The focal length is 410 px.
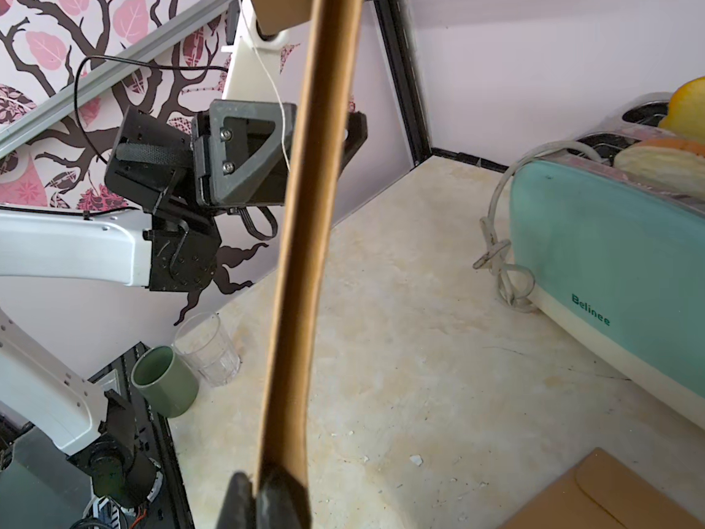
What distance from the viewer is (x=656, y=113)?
1.680 feet

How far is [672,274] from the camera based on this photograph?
40.8 centimetres

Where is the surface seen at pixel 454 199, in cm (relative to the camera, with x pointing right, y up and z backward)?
(17.4, 11.4, -82.9)

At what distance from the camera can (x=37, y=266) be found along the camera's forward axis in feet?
1.003

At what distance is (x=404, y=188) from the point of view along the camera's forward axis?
0.906 metres

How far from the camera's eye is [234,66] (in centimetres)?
29.3

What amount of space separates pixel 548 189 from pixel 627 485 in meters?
0.260

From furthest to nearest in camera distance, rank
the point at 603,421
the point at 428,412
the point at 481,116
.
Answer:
the point at 481,116 > the point at 428,412 > the point at 603,421

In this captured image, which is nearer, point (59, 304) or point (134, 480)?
point (134, 480)

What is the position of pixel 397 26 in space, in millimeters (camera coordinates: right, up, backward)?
(79, 439, -857)

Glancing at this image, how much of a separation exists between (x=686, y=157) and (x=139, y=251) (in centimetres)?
45.5

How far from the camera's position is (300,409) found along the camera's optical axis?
0.269ft

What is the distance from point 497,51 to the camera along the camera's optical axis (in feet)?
2.472

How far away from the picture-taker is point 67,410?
0.388 metres

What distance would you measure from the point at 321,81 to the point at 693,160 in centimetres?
42.7

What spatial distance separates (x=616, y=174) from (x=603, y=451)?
23.9 cm

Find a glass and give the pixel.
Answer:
(208, 347)

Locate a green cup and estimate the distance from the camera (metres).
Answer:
(164,382), 0.578 metres

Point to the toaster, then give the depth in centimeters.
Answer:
(634, 288), 44.7 centimeters
